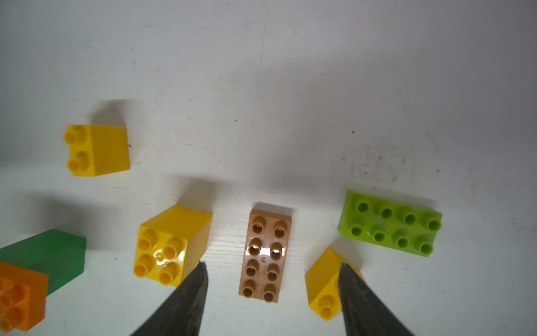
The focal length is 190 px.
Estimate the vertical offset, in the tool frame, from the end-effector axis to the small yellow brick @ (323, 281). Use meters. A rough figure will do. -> Move 0.04m down.
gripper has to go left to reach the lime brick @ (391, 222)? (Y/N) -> N
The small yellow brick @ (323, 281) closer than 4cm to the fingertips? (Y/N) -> N
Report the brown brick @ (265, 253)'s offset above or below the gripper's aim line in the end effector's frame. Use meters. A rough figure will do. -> Move 0.03m down.
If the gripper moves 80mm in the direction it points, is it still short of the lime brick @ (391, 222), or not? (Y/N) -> N
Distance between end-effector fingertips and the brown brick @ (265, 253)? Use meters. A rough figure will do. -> Close to 0.05m.
